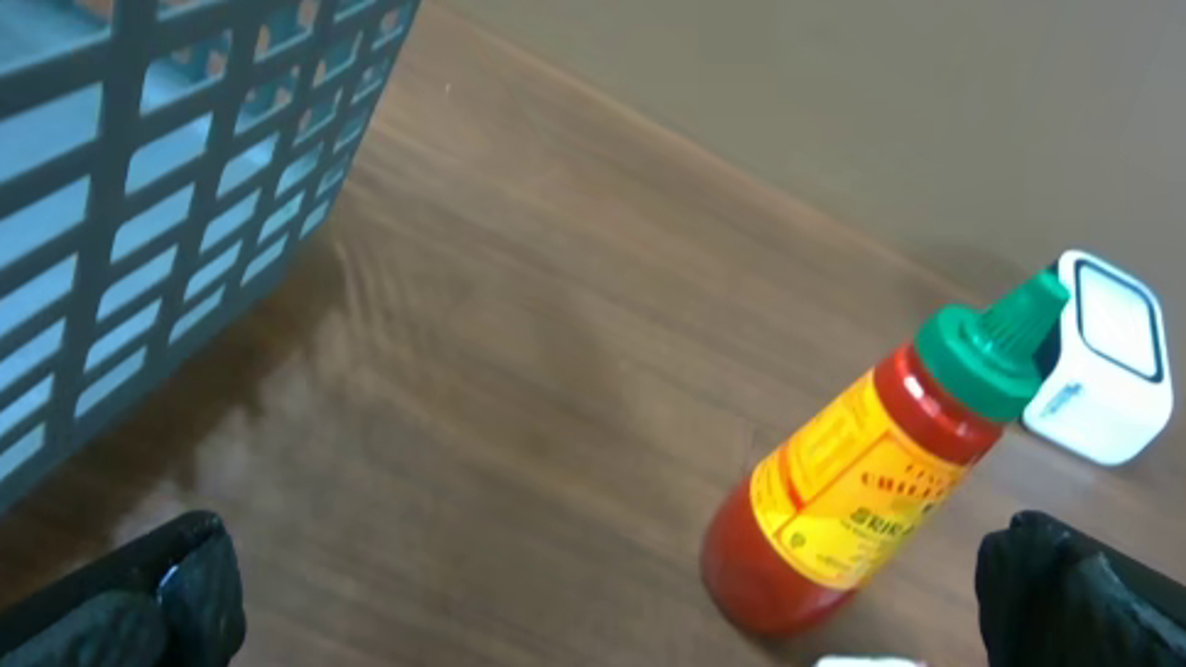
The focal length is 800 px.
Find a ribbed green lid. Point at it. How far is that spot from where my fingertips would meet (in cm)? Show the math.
Where the fingertips would meet: at (615, 554), depth ≈ 9.5 cm
Ribbed green lid: at (976, 346), depth ≈ 25.3 cm
Ahead = object depth − fingertip depth = 25.3 − 9.5 = 15.8 cm
Right of the fingertips ≈ 11.3 cm
Down from the fingertips ≈ -1.0 cm
Total distance = √(ahead² + right² + down²) = √(15.8² + 11.3² + (-1.0)²) = 19.5 cm
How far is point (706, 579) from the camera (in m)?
0.33
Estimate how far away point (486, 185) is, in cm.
48.0
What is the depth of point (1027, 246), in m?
0.64
